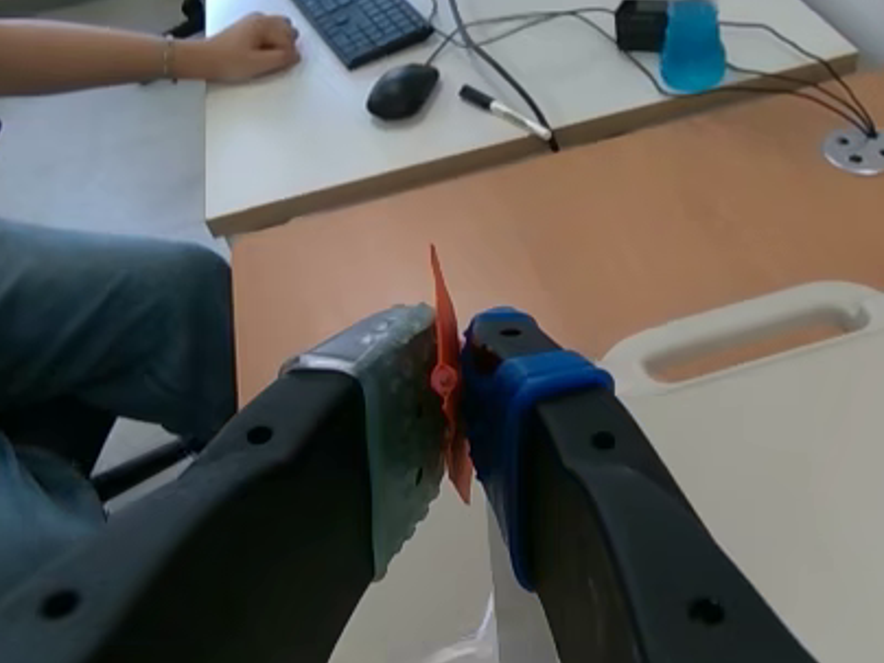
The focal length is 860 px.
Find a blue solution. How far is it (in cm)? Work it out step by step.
Pixel: (694, 57)
Opposite edges: (664, 44), (720, 44)
Apparent size = 720 - 664 = 56 px
Actual size: about 5.7 cm
Distance from the camera = focal length * actual size / apparent size = 860 * 5.7 / 56 = 87.5 cm
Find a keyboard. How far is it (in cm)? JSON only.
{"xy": [355, 9], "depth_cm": 106.1}
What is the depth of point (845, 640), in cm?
28.2
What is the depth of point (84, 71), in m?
0.919
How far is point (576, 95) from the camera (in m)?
0.897
